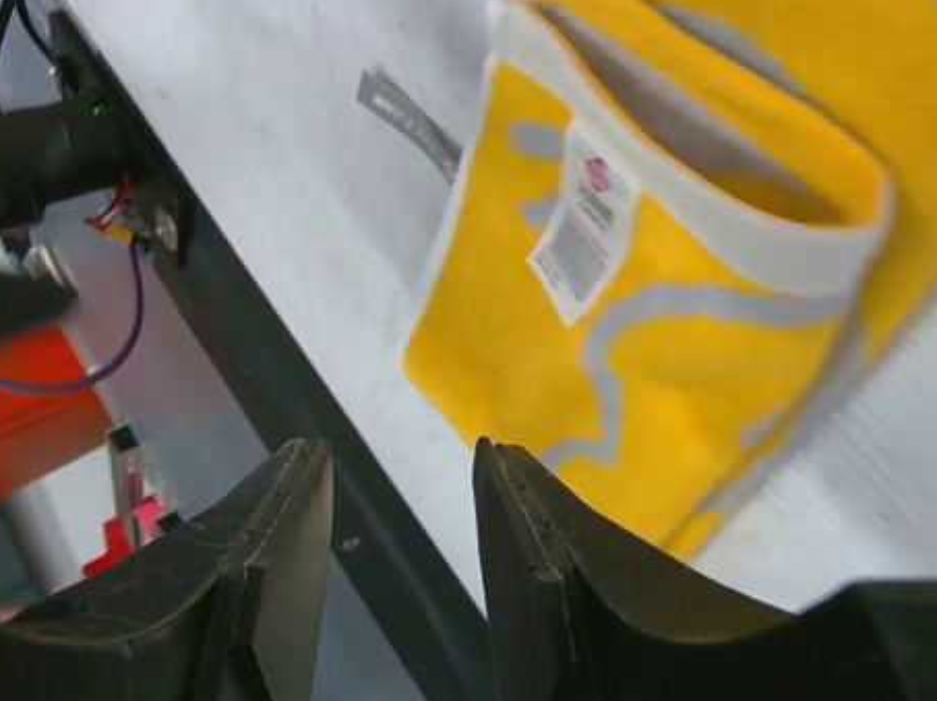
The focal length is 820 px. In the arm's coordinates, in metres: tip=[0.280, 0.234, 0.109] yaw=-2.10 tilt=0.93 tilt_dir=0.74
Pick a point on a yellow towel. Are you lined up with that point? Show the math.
Yellow towel: pixel (679, 203)
Going straight down, the gripper lands at: (672, 298)
Offset right in the image ≈ -0.002 m
Offset up in the image ≈ 0.025 m
Image right, in the arm's axes = (cos(yaw), sin(yaw)) = (cos(-2.10), sin(-2.10)) = (-0.505, -0.863)
Image up, in the arm's axes = (-sin(yaw), cos(yaw)) = (0.863, -0.505)
Move = offset right · image right + offset up · image up = -0.002 · (-0.505, -0.863) + 0.025 · (0.863, -0.505) = (0.023, -0.011) m
New position = tip + move = (0.280, 0.234) + (0.023, -0.011) = (0.303, 0.223) m
Distance to move = √(0.023² + (-0.011)²) = 0.025 m
Lined up (within 0.02 m)? 0.025 ≥ 0.02, so no
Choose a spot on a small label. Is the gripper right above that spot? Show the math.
Small label: pixel (578, 259)
Going straight down, the gripper lands at: (672, 298)
Offset right in the image ≈ -0.032 m
Offset up in the image ≈ -0.006 m (as if seen from straight overhead; perspective puts the point's pixel above the landing spot)
Image right, in the arm's axes = (cos(yaw), sin(yaw)) = (cos(-2.10), sin(-2.10)) = (-0.505, -0.863)
Image up, in the arm's axes = (-sin(yaw), cos(yaw)) = (0.863, -0.505)
Move = offset right · image right + offset up · image up = -0.032 · (-0.505, -0.863) + (-0.006) · (0.863, -0.505) = (0.011, 0.031) m
New position = tip + move = (0.280, 0.234) + (0.011, 0.031) = (0.291, 0.265) m
Distance to move = √(0.011² + 0.031²) = 0.033 m
Lined up (within 0.02 m)? 0.033 ≥ 0.02, so no
